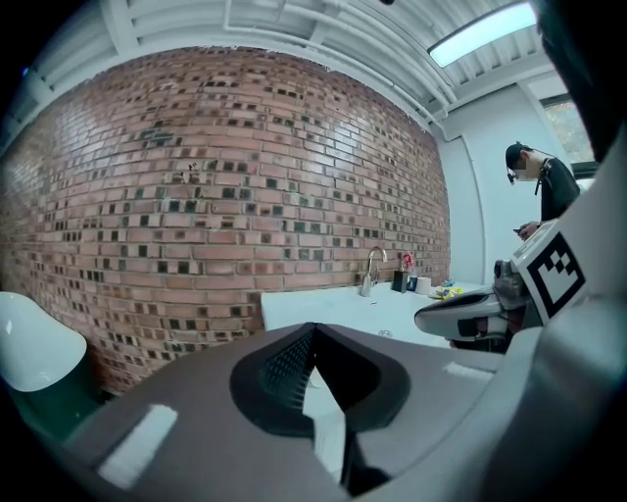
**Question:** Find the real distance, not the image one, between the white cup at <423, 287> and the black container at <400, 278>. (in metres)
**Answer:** 0.165

